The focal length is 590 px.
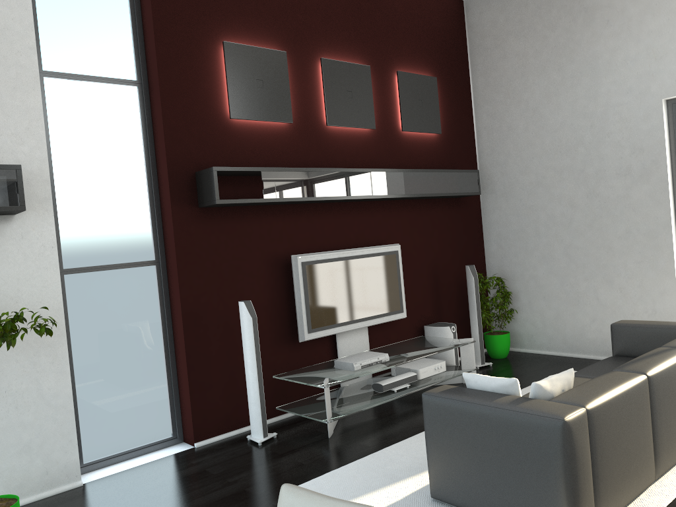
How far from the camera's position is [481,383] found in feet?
11.2

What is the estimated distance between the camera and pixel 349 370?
522 centimetres

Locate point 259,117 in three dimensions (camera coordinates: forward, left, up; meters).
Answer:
(5.34, 0.71, 1.24)

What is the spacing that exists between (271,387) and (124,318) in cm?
147

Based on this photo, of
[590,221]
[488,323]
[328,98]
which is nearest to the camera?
[328,98]

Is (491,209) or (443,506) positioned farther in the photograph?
(491,209)

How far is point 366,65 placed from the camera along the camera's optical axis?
246 inches

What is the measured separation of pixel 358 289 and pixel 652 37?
387 centimetres

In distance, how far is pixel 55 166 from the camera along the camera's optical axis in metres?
4.43

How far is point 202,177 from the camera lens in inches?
192

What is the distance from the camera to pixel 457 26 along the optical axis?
7396 millimetres

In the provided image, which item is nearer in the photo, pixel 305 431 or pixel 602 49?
pixel 305 431

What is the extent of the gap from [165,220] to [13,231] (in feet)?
3.86

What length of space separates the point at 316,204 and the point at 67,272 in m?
2.37

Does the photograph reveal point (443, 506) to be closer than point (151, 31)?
Yes

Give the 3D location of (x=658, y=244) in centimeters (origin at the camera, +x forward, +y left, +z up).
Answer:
(598, -327, 9)

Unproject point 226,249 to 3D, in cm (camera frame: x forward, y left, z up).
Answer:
(512, 97, 3)

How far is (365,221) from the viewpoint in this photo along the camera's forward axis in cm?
622

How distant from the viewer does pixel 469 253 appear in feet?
24.2

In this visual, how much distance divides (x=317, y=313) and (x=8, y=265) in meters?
2.59

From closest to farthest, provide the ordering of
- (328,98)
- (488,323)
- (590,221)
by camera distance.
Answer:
(328,98) < (590,221) < (488,323)

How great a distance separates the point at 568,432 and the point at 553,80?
16.4 feet

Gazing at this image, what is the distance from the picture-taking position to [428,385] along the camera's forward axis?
18.3 ft
